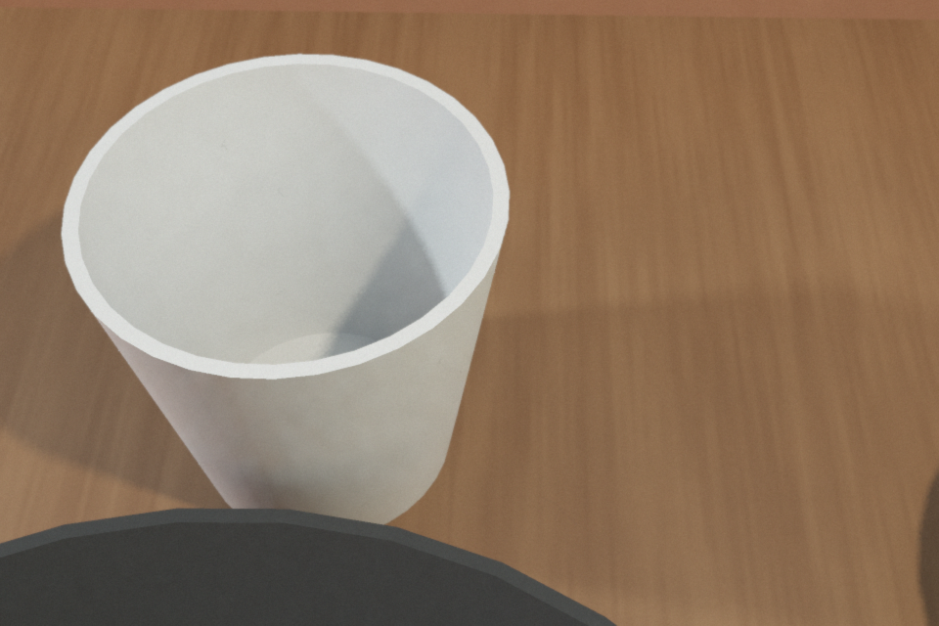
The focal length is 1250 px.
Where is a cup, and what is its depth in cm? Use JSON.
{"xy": [296, 269], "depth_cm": 29.8}
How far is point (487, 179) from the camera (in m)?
0.243
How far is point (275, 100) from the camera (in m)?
0.267
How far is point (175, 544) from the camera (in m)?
0.235
